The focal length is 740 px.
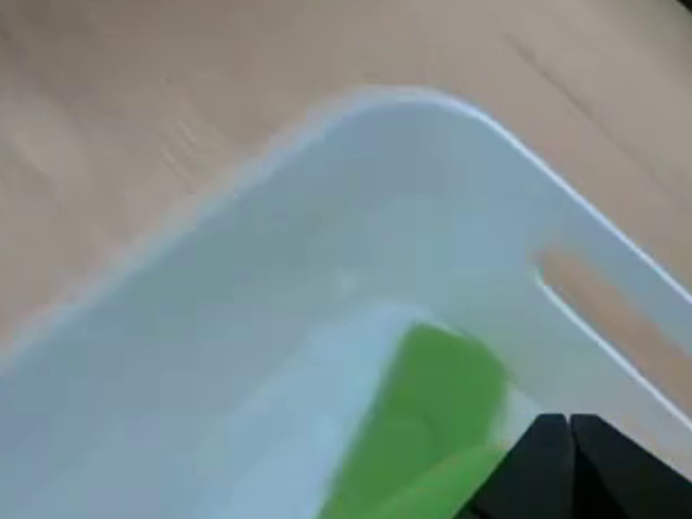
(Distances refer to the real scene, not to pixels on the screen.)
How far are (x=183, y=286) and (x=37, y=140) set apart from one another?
0.062 metres

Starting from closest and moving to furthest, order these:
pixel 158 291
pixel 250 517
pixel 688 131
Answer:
pixel 250 517
pixel 158 291
pixel 688 131

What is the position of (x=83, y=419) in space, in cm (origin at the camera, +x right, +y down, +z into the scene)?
(-6.4, 4.1, 19.8)

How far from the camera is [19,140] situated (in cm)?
23.3

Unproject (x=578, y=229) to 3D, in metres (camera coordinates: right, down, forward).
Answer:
(0.070, -0.009, 0.217)

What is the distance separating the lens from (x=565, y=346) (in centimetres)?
20.2

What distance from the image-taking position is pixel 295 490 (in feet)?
0.615

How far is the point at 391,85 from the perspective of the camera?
0.241m

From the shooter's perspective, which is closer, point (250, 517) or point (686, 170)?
point (250, 517)

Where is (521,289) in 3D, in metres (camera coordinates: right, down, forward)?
(0.051, 0.008, 0.210)

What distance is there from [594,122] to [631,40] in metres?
0.039

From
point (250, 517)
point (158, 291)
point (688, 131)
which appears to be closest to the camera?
point (250, 517)

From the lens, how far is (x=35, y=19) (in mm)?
251

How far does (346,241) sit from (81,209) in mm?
73

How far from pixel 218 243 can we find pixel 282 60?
0.066m

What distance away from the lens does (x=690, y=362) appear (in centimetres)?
19.9

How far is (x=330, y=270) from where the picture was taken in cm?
21.4

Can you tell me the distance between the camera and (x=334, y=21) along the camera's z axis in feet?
0.826

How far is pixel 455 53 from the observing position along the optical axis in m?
0.246

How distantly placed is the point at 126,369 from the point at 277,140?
0.079 metres

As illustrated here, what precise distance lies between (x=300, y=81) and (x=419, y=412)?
112 millimetres

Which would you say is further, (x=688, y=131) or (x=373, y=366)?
(x=688, y=131)

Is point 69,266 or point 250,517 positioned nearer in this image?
point 250,517
